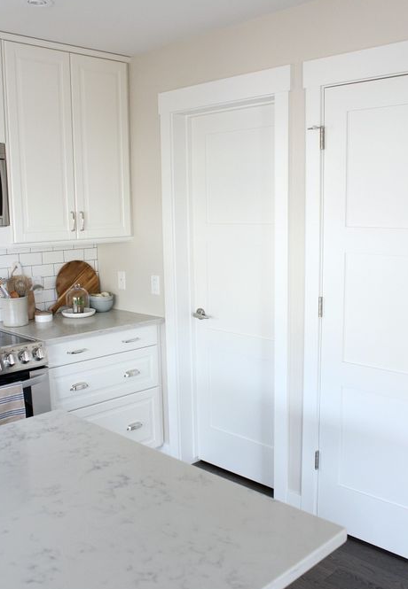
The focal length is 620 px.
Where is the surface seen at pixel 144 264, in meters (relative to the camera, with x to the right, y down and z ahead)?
(-0.35, -0.18, 3.67)

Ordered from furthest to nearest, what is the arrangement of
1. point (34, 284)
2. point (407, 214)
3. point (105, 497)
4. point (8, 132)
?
point (34, 284)
point (8, 132)
point (407, 214)
point (105, 497)

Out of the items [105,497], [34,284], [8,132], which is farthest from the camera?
[34,284]

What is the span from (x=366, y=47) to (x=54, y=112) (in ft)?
5.40

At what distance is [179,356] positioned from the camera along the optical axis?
11.7 feet

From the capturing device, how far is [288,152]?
2857 mm

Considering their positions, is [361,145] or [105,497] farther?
[361,145]

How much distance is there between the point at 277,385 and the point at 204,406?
0.73 metres

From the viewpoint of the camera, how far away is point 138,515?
1.32 metres

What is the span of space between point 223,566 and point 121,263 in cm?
282

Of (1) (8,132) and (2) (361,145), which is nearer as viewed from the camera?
(2) (361,145)

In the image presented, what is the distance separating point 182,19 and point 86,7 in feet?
1.51

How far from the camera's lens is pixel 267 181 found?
123 inches

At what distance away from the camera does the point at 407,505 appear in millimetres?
2678

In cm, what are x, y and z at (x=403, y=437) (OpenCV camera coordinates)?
(85, 61, 265)

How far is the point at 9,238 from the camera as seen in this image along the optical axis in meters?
3.21

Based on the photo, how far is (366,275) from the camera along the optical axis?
2686mm

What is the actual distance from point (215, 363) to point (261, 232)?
32.5 inches

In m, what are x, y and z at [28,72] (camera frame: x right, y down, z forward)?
(-0.89, -1.14, 3.17)

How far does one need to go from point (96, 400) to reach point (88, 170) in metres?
1.28

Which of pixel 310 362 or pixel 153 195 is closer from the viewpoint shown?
pixel 310 362

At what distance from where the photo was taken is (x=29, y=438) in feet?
5.72

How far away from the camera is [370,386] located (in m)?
2.73
